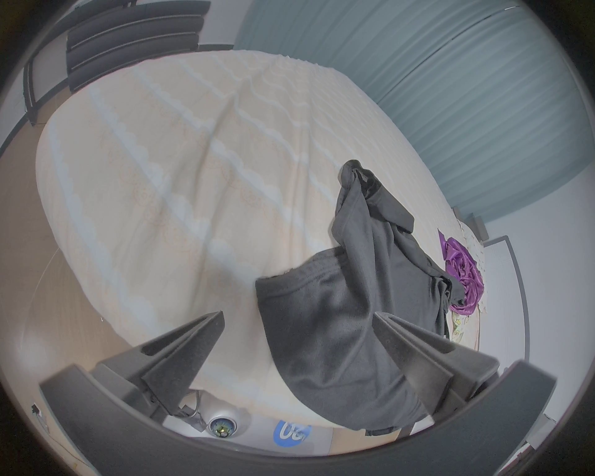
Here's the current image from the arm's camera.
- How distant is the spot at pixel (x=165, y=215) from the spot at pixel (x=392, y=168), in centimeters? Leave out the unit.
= 51.1
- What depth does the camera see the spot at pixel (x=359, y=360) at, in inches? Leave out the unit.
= 5.6
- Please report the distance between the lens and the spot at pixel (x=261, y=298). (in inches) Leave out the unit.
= 4.7
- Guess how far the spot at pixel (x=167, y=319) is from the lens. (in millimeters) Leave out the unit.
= 87
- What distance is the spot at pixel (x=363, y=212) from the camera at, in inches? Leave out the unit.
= 8.4
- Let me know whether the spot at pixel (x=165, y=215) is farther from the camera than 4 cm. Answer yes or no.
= Yes
